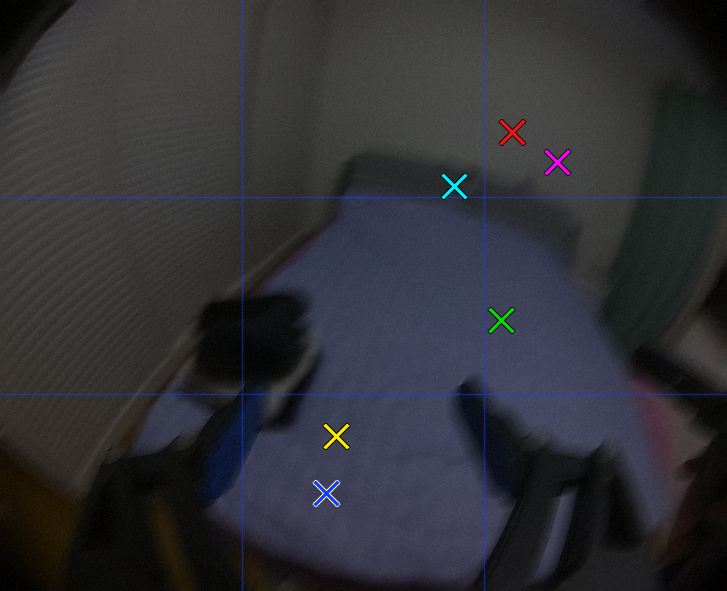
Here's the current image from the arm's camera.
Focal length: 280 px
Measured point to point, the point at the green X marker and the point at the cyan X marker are 128.5cm apart.
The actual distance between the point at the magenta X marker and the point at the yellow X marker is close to 251.1cm.
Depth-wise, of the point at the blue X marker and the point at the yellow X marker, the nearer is the point at the blue X marker.
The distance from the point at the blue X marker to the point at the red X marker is 252.1cm.
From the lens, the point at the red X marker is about 168.5cm away.
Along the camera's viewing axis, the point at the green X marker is 101.1cm out.
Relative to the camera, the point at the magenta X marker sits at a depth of 167.2cm.
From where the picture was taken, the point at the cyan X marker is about 186.1cm away.
